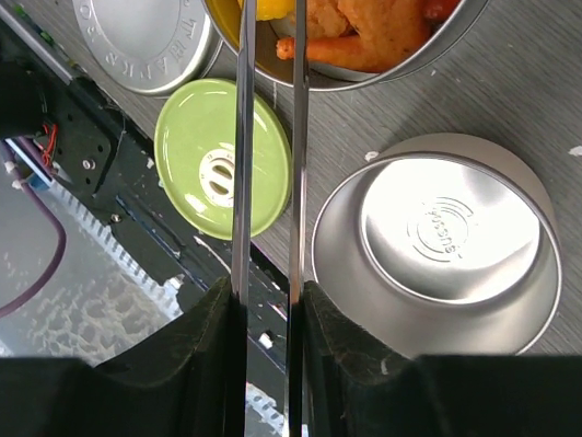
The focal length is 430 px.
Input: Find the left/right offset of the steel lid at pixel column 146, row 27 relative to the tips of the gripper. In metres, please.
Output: 0.084 m to the left.
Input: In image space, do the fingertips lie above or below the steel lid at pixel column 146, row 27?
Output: Below.
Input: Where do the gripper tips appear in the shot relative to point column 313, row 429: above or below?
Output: Above.
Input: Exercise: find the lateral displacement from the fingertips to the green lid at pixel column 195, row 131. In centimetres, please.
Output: 5.3 cm to the left.
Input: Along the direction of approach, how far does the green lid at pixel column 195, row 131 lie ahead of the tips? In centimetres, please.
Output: 17.0 cm.
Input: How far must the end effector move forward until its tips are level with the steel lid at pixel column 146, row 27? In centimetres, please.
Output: 21.2 cm.
